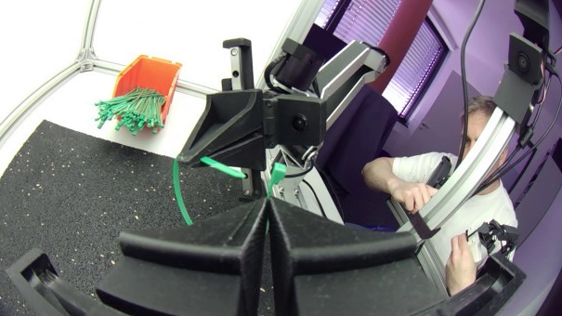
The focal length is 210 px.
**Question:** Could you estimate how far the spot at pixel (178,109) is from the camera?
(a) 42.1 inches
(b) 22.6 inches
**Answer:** (b)

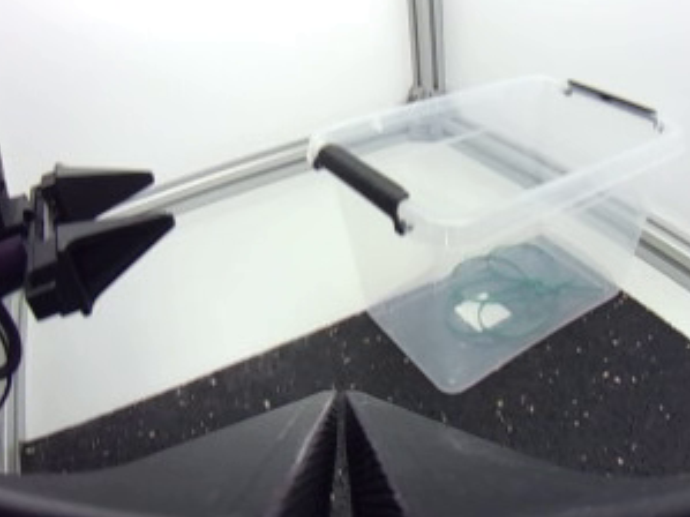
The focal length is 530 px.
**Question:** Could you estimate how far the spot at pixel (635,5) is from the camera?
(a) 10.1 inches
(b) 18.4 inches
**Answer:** (b)

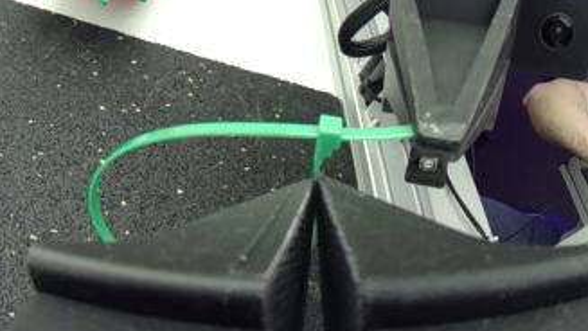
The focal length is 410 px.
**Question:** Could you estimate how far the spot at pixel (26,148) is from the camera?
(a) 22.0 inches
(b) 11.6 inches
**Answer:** (b)

